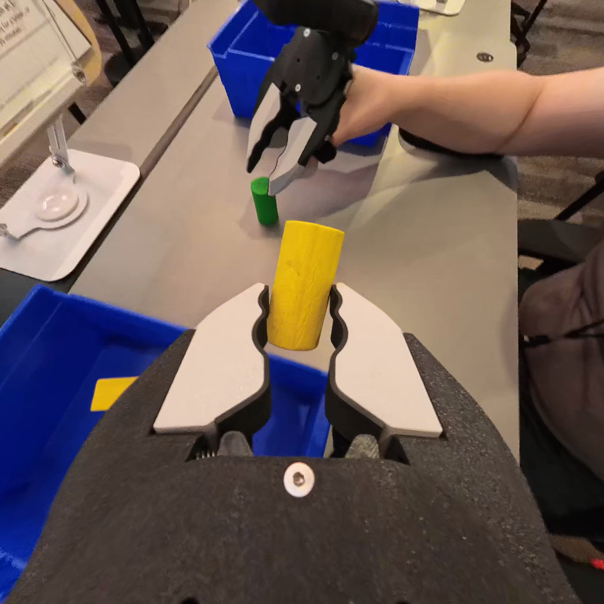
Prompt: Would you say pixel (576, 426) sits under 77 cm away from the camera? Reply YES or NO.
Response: YES

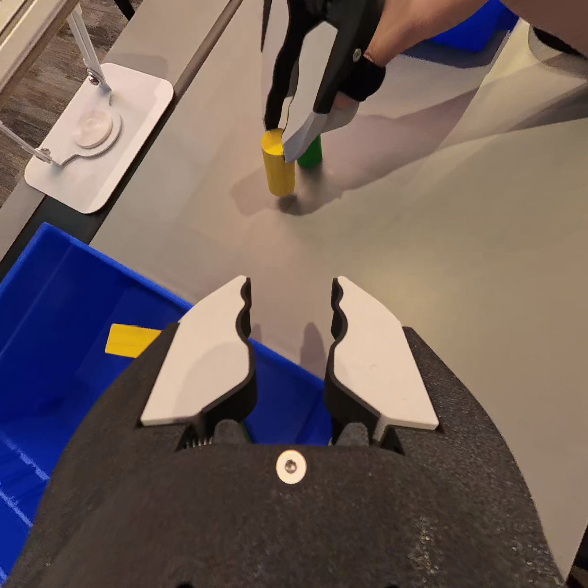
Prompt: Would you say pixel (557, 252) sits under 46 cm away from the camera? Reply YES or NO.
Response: YES

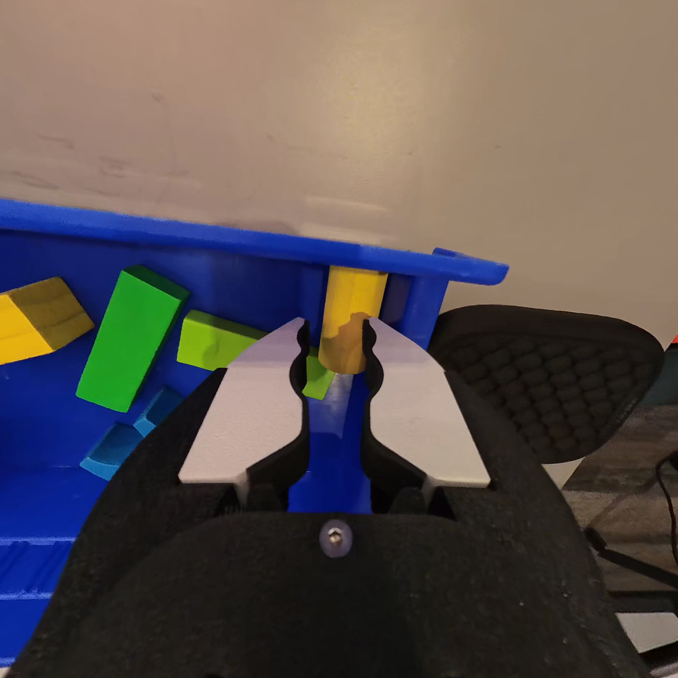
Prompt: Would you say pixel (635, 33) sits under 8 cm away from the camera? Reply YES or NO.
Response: NO

